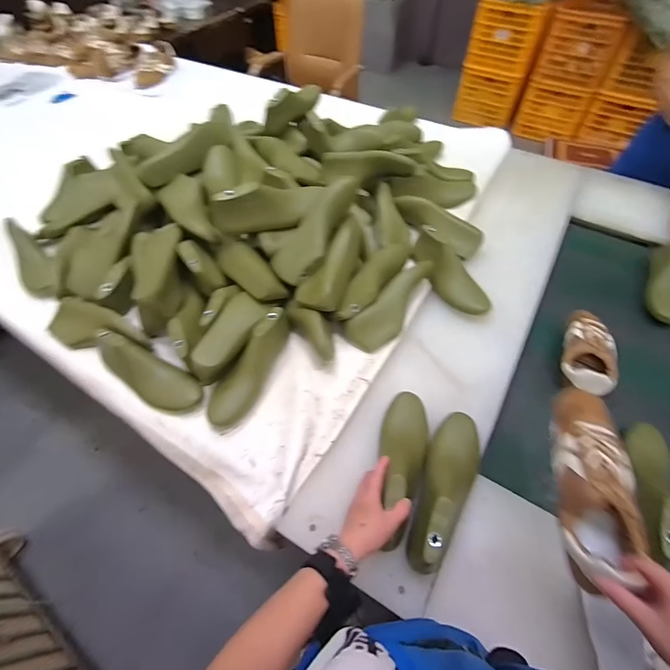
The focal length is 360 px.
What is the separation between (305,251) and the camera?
28.91 inches

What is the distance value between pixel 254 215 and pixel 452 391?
536 mm

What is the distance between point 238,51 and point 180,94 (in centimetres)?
109.2

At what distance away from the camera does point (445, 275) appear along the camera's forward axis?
32.24 inches

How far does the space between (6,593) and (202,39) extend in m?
2.686

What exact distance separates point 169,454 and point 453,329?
0.616 metres

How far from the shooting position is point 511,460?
27.18 inches

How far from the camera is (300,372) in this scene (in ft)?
2.367

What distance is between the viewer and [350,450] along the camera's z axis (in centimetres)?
64.9

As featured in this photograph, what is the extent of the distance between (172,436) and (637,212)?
4.531ft

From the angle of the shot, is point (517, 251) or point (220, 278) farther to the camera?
point (517, 251)

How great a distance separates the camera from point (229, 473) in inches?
25.16

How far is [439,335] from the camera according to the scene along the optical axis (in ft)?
2.487

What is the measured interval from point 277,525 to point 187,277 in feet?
1.792

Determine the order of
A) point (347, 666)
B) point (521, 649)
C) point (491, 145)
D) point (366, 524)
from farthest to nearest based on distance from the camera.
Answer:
1. point (491, 145)
2. point (521, 649)
3. point (366, 524)
4. point (347, 666)

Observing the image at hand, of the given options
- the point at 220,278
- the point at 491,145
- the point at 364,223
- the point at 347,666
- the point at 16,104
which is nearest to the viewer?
the point at 347,666

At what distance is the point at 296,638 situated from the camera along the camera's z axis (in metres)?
0.378

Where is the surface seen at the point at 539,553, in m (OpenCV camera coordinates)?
(0.325, 0.348, 0.575)

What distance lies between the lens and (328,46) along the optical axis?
2.018 metres

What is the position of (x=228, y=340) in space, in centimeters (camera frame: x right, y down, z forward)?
(-19.9, 1.1, 67.5)

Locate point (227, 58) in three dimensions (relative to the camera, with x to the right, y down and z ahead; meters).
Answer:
(-0.676, -1.739, 2.269)

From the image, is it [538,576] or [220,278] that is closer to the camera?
[538,576]
